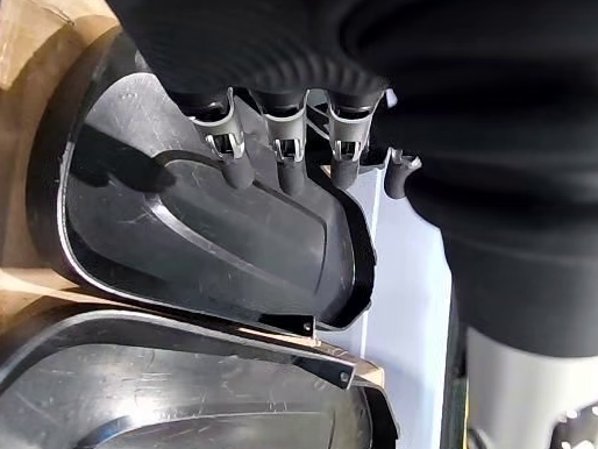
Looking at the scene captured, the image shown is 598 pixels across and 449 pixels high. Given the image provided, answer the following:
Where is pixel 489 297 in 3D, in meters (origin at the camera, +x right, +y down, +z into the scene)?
(0.032, 0.012, 0.059)

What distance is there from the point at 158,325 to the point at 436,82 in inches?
6.67

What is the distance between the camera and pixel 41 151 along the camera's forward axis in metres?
0.177

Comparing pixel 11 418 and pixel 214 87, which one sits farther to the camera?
pixel 11 418

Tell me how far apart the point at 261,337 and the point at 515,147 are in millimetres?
215

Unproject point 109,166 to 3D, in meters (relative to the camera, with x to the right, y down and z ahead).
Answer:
(-0.108, -0.032, 0.219)

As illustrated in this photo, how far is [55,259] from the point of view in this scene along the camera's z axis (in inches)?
6.60

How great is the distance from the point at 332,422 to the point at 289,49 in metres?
0.349

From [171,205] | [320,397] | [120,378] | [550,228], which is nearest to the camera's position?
[550,228]

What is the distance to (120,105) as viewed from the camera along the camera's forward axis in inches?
8.93

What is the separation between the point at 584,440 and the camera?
0.059 metres

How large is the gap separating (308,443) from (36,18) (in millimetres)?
353

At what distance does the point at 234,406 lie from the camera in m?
0.247

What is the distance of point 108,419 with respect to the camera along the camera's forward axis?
0.601 ft

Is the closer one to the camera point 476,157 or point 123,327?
point 476,157

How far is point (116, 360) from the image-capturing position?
0.615 feet

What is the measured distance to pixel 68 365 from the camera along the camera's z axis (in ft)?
0.559

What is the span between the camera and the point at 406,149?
6.8 cm

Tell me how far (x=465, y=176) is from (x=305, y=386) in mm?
292

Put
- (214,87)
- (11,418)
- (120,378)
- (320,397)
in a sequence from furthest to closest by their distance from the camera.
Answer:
(320,397) > (120,378) > (11,418) > (214,87)

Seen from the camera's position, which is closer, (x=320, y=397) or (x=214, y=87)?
(x=214, y=87)

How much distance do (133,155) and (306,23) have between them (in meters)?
0.195

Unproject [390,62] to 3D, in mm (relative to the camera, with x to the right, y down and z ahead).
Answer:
(14, -25, 60)
